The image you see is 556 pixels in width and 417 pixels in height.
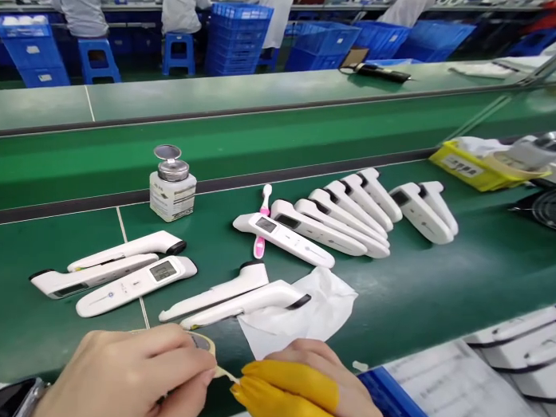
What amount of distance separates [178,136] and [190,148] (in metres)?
0.052

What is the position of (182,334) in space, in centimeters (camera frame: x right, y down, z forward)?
(-6.0, 11.0, 15.3)

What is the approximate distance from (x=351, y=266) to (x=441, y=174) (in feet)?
1.315

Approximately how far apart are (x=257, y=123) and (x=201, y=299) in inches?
21.80

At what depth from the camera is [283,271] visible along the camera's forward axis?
36.7 cm

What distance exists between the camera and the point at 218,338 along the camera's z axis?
0.890 feet

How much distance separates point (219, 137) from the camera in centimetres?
57.5

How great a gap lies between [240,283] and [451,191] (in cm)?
52.3

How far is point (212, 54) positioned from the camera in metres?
2.484

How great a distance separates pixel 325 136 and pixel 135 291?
2.094 ft

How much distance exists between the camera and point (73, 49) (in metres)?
2.061

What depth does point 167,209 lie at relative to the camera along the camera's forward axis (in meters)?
0.327

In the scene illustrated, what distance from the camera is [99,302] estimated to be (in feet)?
0.758

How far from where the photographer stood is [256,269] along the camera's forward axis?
0.325 meters

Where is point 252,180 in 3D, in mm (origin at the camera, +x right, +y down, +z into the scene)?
(-47, -67, 471)

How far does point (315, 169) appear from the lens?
0.549m

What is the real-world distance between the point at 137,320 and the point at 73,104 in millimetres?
778

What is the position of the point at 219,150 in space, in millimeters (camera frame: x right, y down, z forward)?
(-126, -171, 555)
